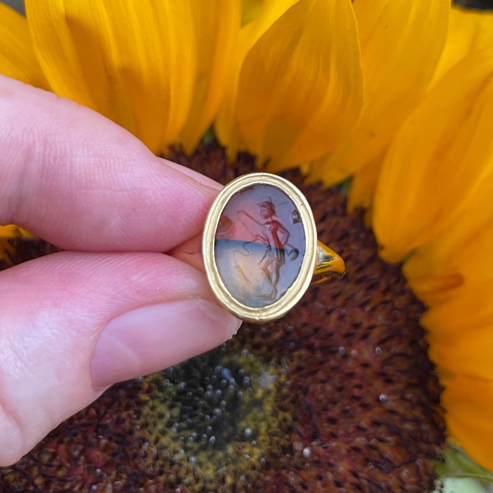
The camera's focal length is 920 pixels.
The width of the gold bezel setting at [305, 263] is 1.3 cm.
